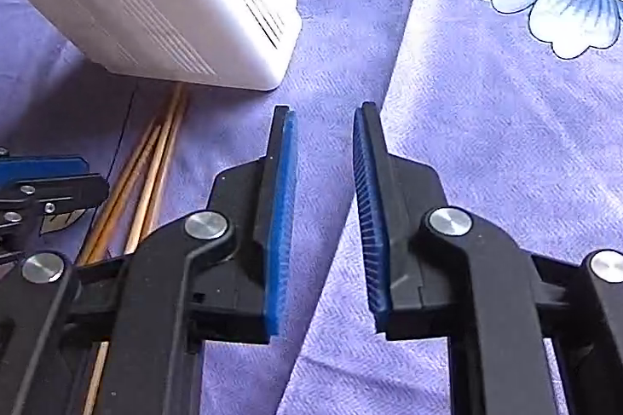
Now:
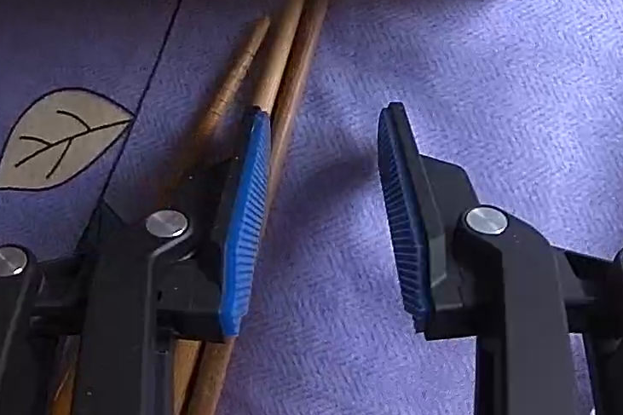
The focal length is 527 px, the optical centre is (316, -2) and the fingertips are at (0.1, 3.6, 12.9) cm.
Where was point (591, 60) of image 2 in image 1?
[320, 117]
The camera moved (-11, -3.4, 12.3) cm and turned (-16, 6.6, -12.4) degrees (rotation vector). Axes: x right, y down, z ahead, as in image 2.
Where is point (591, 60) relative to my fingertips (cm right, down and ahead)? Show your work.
Same point in image 1: (320, 117)
Lens distortion: too large to triangulate
Depth ~ 13.3 cm
Right of the camera ~ 7.7 cm
Down from the camera ~ 1.7 cm
From the fingertips = (right, down, depth) - fingertips = (7.7, 1.7, 13.3) - (0.1, 3.6, 12.9) = (7.6, -1.9, 0.4) cm
Is that point where the fingertips would close? no
